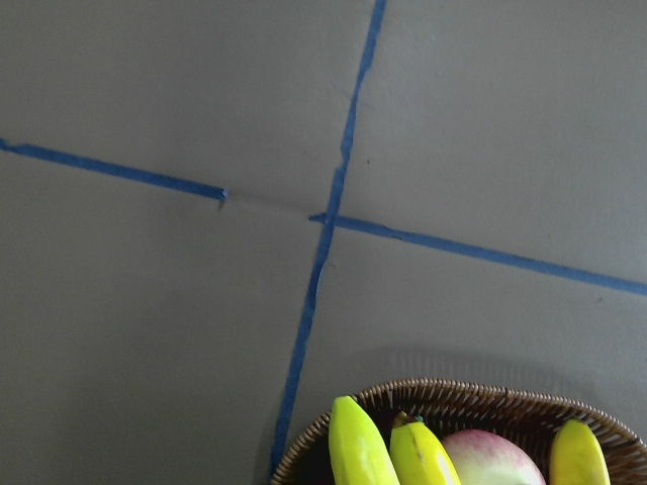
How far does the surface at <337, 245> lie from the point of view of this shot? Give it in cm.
About 38.8 cm.
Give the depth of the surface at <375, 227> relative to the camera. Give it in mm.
393 mm, roughly.
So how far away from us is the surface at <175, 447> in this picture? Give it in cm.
Approximately 35.4 cm.
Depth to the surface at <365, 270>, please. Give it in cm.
Depth: 38.7 cm.
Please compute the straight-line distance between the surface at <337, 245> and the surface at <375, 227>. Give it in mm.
I'd say 36 mm.
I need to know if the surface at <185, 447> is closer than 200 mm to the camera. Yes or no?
No.
